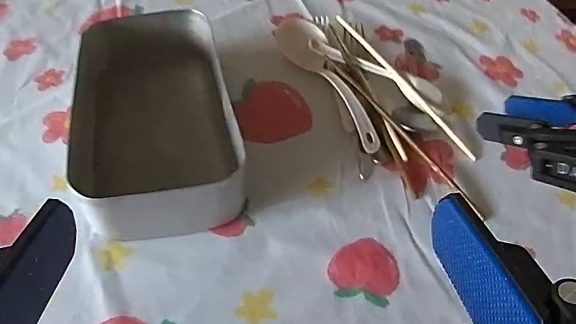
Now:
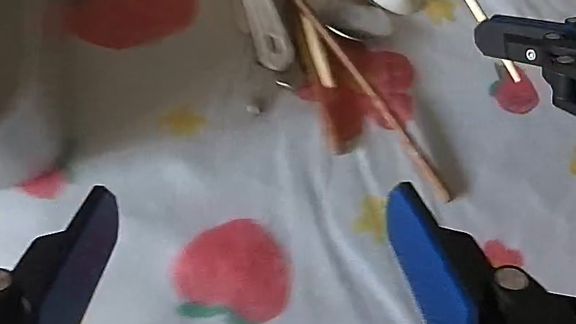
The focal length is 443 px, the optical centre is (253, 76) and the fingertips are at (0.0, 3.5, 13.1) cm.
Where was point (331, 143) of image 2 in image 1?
[410, 193]
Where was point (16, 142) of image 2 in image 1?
[229, 193]
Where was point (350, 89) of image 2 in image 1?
[416, 162]
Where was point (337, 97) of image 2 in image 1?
[409, 167]
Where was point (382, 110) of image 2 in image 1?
[438, 172]
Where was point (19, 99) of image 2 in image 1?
[240, 162]
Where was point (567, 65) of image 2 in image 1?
[542, 150]
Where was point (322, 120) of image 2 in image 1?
[403, 180]
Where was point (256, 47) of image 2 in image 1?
[360, 139]
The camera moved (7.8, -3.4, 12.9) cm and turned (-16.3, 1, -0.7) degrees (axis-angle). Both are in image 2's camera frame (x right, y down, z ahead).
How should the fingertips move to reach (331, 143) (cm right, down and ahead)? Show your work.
Match in image 1: (410, 193)
Lens distortion: too large to triangulate
Depth ≈ 20.8 cm
Right of the camera = (x - centre x) * depth / focal length = (331 - 253) * 20.8 / 443 = 3.7 cm
Down from the camera = (y - centre y) * depth / focal length = (143 - 76) * 20.8 / 443 = 3.1 cm
Offset = (right, down, depth) - fingertips = (3.7, 3.1, 20.8) - (0.0, 3.5, 13.1) = (3.7, -0.4, 7.7) cm
Between the fingers? no
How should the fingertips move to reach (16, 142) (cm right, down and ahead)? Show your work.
Match in image 1: (229, 193)
Lens distortion: too large to triangulate
Depth ≈ 16.4 cm
Right of the camera ≈ -9.8 cm
Down from the camera ≈ 2.7 cm
Offset = (right, down, depth) - fingertips = (-9.8, 2.7, 16.4) - (0.0, 3.5, 13.1) = (-9.8, -0.8, 3.3) cm
Between the fingers? no
